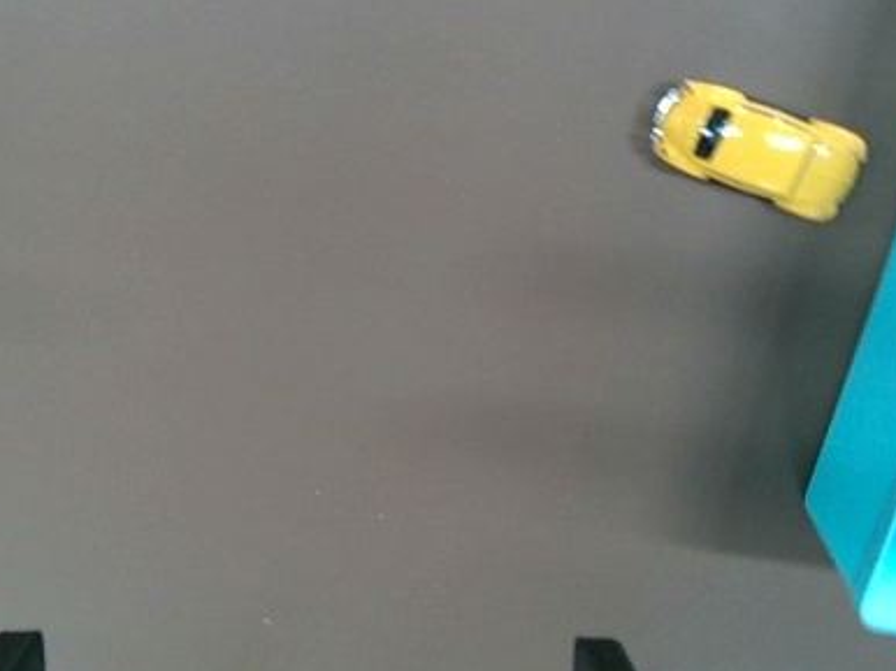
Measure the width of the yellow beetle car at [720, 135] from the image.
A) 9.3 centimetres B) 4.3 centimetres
B
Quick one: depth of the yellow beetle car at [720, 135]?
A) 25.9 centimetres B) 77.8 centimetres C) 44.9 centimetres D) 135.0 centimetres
C
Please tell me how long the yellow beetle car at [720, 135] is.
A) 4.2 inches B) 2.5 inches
A
